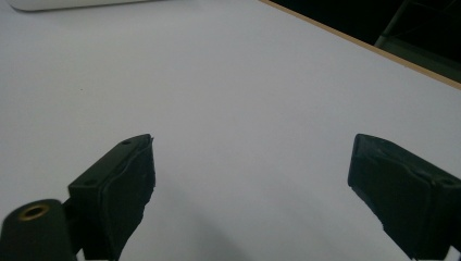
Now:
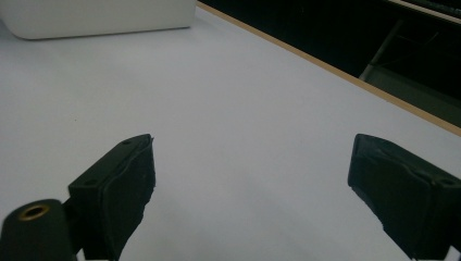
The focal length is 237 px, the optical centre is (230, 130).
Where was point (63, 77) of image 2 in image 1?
[65, 48]
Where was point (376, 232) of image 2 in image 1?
hidden
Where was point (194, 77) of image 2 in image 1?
[200, 46]
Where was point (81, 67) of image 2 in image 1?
[83, 38]
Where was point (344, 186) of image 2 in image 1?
hidden
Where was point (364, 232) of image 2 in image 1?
hidden
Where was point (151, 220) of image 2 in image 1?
[165, 185]
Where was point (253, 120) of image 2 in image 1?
[265, 86]
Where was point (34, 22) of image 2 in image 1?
out of view
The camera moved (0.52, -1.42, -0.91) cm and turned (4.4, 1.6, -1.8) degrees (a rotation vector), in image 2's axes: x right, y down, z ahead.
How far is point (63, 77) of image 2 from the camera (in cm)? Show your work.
Match in image 1: (65, 48)
Lens distortion: small
With the camera's turn undone = (65, 48) rotated by (-4.4, -1.6, 1.8) degrees = (62, 61)
Parallax in y = 61 - 77 = -16 px
Pixels from centre = 61 - 130 = -69 px
Depth = (focal length * move down - pixels from centre * move ahead) / parallax = (237 * (-1.42) - (-69) * (-0.91)) / (-16) = (-336.54 - 62.79) / (-16) = -399.33 / (-16) = 25.0 cm
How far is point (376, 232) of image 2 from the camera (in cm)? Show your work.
Match in image 1: hidden, so can't triangulate
Estimated depth ~ 18.6 cm
